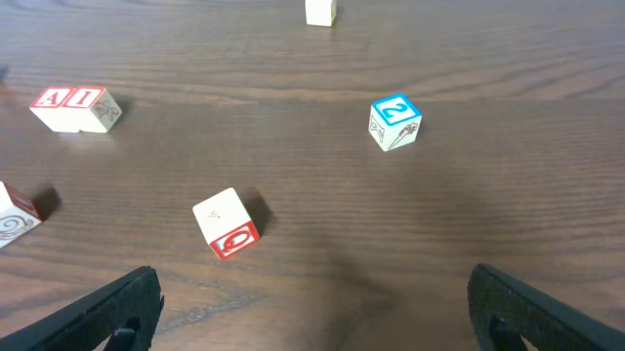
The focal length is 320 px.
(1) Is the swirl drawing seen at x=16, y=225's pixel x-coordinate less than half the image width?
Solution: yes
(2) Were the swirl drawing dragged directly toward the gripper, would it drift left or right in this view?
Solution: right
